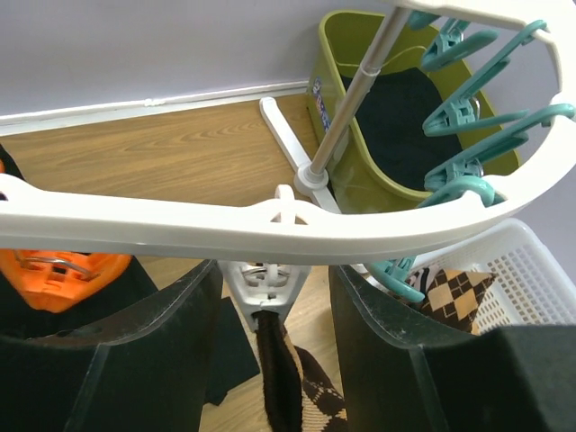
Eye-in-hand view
From the fingertips, the distance to the white clip at (265, 286) comes to 2.5 cm.
